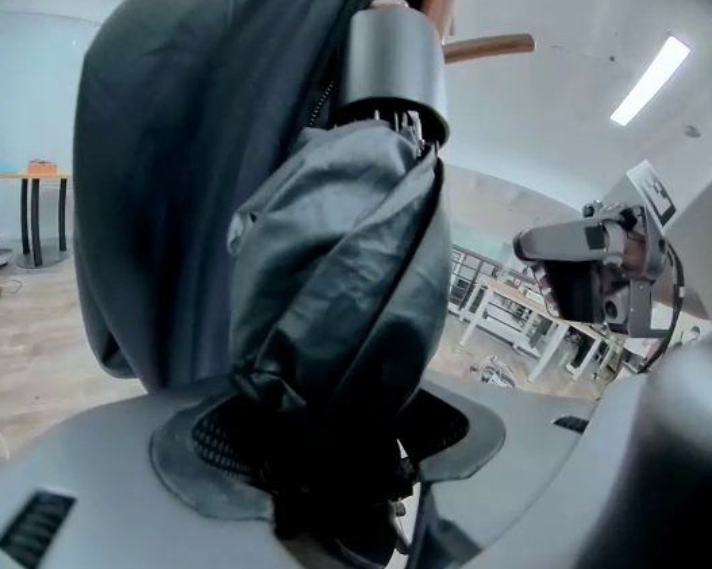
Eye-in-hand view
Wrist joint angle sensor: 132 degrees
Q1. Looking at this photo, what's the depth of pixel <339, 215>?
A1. 0.068m

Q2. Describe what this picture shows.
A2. A dark folded umbrella is close to the camera in front of a large dark fabric item, with grey robot parts around it and a bright room with tables behind.

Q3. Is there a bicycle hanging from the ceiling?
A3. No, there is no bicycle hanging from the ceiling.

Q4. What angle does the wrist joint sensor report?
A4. 132 degrees

